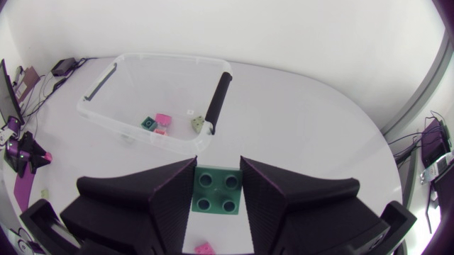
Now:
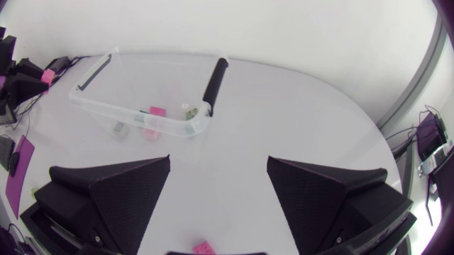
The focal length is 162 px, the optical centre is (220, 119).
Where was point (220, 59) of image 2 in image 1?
[224, 73]
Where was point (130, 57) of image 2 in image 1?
[135, 65]
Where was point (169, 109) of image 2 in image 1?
[174, 116]
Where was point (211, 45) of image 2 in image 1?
[216, 49]
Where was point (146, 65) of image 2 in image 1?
[152, 74]
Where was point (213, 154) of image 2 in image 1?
[216, 161]
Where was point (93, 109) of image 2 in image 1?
[101, 122]
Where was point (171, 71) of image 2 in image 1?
[176, 80]
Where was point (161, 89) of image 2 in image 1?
[167, 96]
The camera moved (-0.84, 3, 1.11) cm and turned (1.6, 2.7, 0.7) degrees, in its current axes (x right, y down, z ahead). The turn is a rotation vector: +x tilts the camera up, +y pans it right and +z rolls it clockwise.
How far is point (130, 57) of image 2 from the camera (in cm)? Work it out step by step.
In image 1: (135, 65)
Lens distortion: too large to triangulate
Depth by eye ≈ 32.4 cm
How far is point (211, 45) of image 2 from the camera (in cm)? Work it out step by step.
In image 1: (216, 49)
Lens distortion: too large to triangulate
Depth by eye ≈ 56.6 cm
